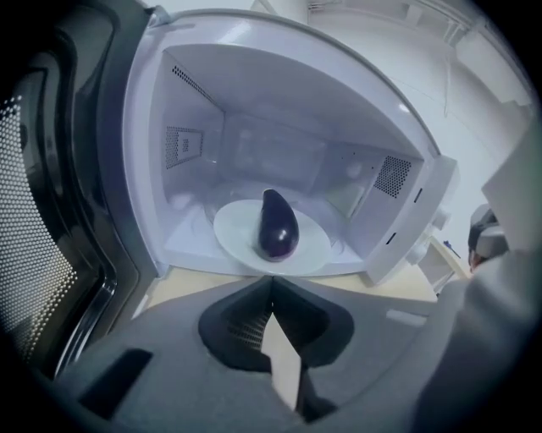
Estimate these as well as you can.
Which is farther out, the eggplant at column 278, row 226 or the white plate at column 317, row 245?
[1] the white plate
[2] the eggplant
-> 1
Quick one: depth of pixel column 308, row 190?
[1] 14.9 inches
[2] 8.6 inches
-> 1
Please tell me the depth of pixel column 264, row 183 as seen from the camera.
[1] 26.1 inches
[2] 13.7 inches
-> 2
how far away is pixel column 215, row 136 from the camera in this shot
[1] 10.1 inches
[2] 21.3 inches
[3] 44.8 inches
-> 1
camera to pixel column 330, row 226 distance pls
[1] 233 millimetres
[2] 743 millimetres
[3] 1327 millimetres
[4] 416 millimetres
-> 1
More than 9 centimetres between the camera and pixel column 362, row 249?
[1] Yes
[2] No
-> 1
